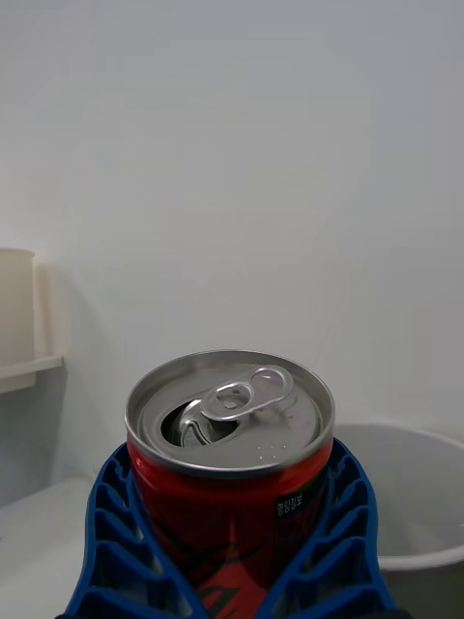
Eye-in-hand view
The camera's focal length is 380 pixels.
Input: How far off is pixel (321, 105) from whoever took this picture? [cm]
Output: 38.7
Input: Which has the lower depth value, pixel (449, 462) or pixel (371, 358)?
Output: pixel (449, 462)
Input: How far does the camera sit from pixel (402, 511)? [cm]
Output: 34.9
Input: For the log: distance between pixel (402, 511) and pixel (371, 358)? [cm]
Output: 14.3
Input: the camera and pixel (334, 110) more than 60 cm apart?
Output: Nope
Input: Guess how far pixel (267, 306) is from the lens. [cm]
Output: 46.1
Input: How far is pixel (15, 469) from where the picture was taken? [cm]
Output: 101.0
